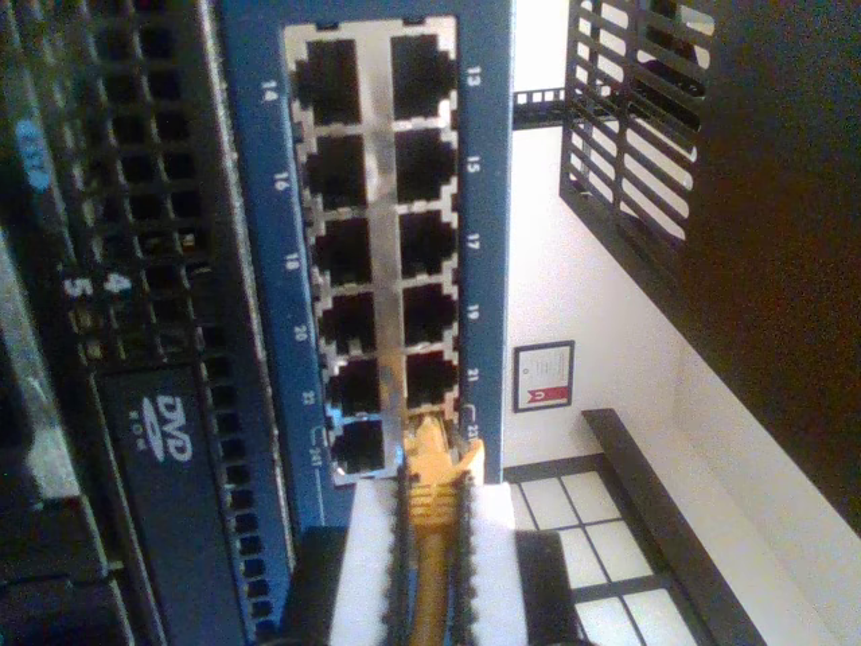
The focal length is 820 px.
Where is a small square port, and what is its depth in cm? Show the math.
Pixel: (357, 450)
Opposite edges: (331, 447), (382, 447)
Size in pixels = 382 - 331 = 51 px
Real size ≈ 1.0 cm
Distance = focal length · real size / size in pixels = 820 · 1.0 / 51 = 16.1 cm
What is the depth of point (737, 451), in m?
3.189
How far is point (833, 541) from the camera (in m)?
2.629
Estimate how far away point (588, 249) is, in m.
3.106
